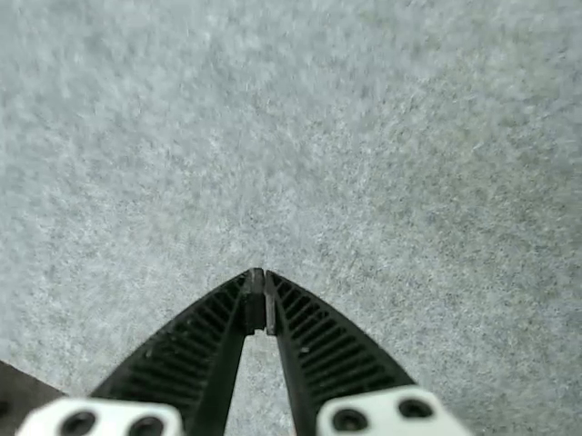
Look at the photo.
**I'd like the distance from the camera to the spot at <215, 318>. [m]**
0.108 m

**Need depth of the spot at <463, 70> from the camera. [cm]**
24.7 cm

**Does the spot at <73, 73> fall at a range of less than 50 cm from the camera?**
yes

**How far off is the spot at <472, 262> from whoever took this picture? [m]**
0.261 m

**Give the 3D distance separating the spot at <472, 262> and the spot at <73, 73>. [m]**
0.284 m

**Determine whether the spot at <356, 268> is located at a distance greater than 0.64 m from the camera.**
no

